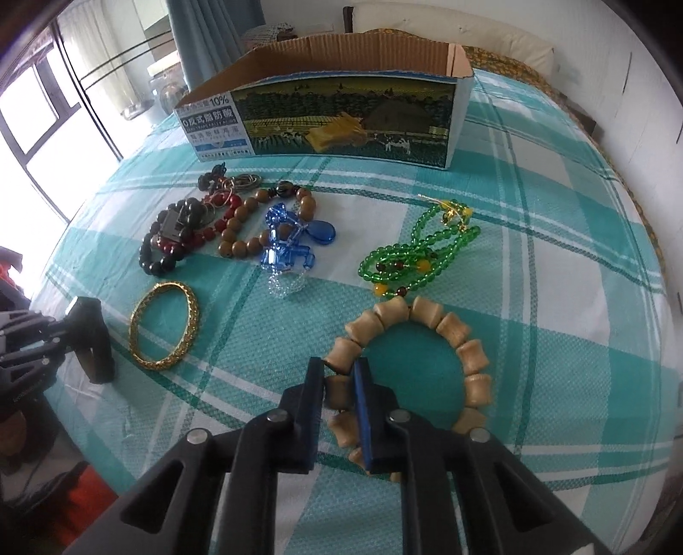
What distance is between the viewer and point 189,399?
0.131 metres

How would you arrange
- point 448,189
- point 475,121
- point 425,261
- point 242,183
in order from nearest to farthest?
point 425,261, point 448,189, point 242,183, point 475,121

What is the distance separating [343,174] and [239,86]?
25.5 cm

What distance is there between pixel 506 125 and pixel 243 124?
12.49 inches

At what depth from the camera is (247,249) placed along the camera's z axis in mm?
170

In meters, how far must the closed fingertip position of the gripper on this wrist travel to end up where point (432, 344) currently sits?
0.050

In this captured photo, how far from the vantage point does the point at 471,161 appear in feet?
0.650

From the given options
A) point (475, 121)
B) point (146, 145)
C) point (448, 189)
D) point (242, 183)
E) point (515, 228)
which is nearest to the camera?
point (515, 228)

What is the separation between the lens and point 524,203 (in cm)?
16.9

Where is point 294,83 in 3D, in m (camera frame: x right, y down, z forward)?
(-0.033, -0.165, 0.153)

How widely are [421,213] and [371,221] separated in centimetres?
3.7

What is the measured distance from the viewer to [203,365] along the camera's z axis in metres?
0.140

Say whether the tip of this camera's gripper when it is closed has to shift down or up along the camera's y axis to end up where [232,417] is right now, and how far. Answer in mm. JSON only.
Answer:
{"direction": "down", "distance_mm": 30}

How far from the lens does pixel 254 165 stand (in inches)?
9.05

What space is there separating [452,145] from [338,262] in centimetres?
14.1

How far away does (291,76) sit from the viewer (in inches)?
5.83

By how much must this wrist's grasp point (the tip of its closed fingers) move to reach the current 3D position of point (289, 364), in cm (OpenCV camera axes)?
(-2.7, 0.0, 0.7)

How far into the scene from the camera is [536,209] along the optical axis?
0.541 ft

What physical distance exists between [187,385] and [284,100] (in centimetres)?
22.4

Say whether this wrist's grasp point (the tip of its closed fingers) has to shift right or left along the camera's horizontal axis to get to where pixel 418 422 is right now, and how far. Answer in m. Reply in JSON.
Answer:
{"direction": "right", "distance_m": 0.025}

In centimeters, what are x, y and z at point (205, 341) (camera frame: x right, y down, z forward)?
(-8.2, 2.9, 14.8)

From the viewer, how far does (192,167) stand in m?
0.255

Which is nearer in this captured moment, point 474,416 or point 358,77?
point 474,416

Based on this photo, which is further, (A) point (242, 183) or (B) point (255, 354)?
(A) point (242, 183)

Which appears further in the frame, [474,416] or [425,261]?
[425,261]

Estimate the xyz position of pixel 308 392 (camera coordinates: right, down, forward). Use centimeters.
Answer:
(-1.1, 3.7, 9.4)

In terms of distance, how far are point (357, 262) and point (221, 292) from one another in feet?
0.299
